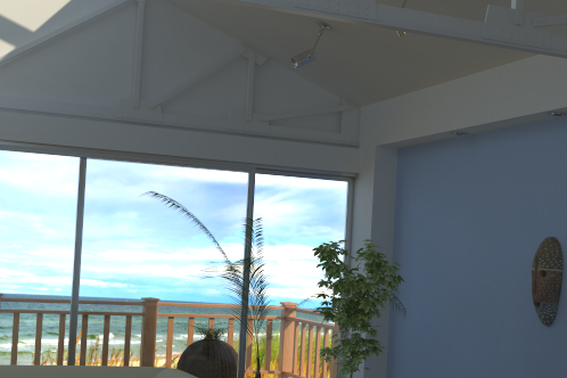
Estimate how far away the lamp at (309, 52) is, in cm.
690.5
